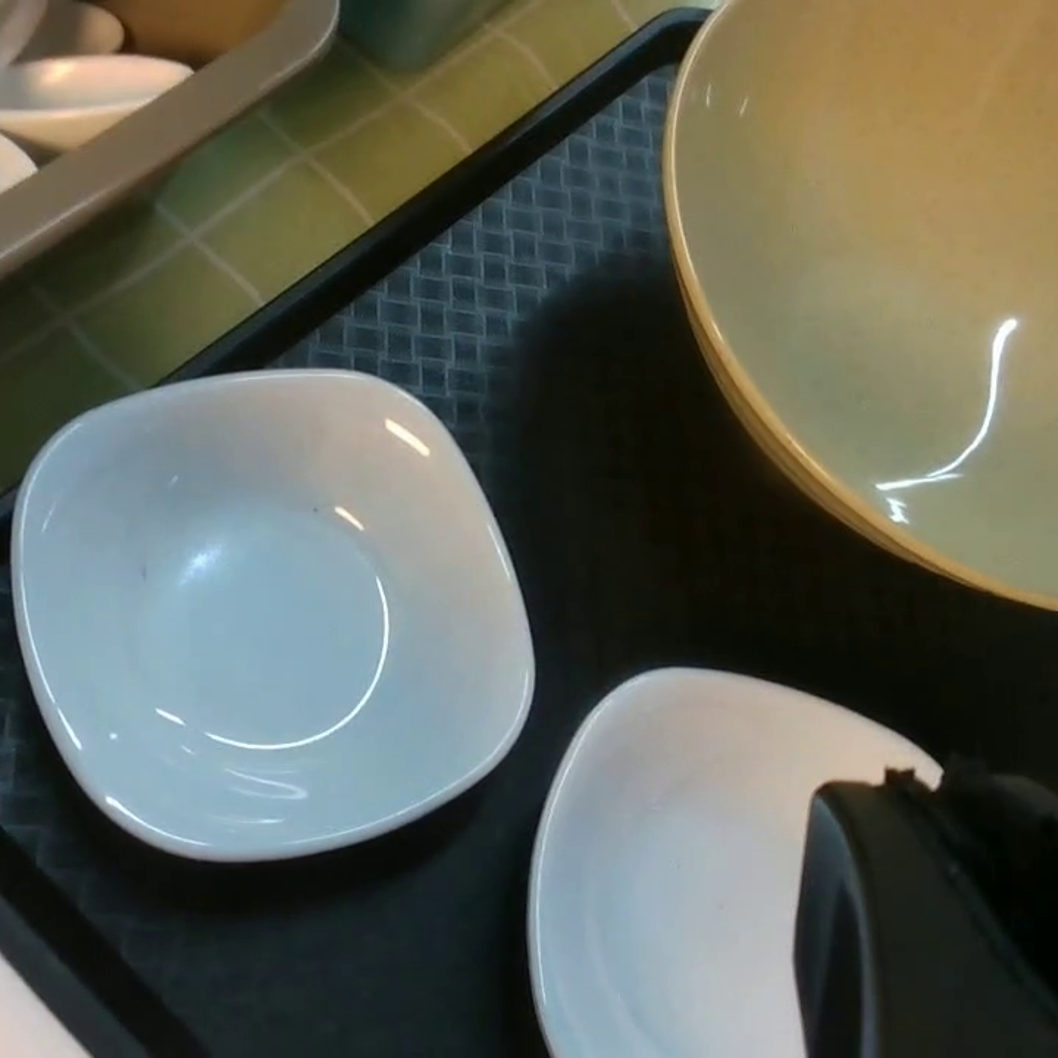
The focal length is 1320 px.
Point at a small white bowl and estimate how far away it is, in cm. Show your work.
Location: (276, 644)
Edge pixels: (30, 676), (504, 549)
Size in pixels = sqrt((504 - 30)**2 + (676 - 549)**2) = 491 px
True size ~ 12.7 cm
Depth = focal length * true size / size in pixels = 1320 * 12.7 / 491 = 34.1 cm
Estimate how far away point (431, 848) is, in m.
0.352
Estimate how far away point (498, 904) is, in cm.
35.1
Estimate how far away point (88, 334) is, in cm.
38.9
